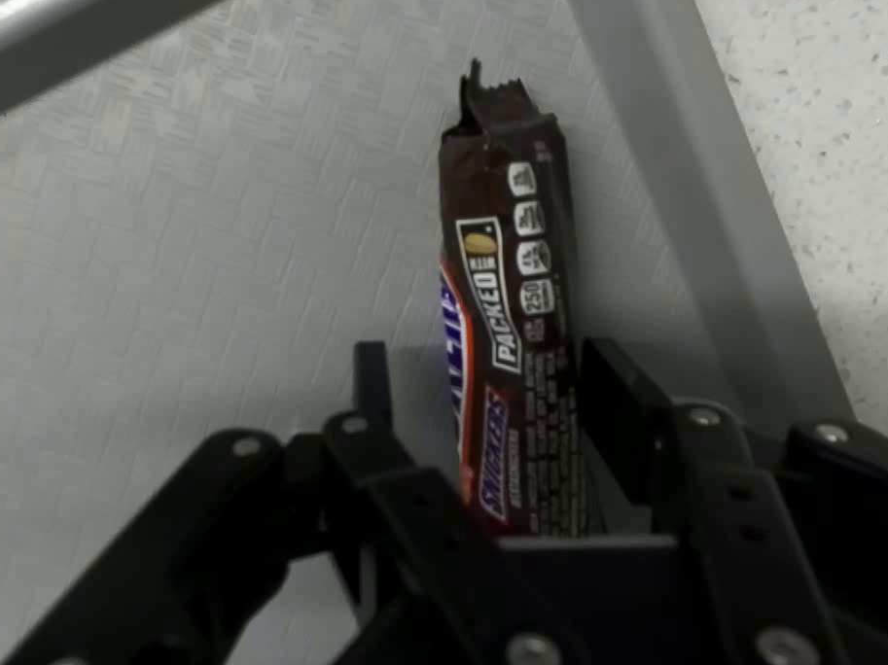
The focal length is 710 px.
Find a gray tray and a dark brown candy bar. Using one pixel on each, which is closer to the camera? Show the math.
Gray tray: pixel (92, 292), depth ≈ 18.9 cm
Dark brown candy bar: pixel (508, 245), depth ≈ 15.3 cm
Compare the depths: 15.3 < 18.9
Closer to the camera: dark brown candy bar
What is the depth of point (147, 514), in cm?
10.2
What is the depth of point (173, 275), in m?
0.188
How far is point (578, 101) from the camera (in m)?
0.178
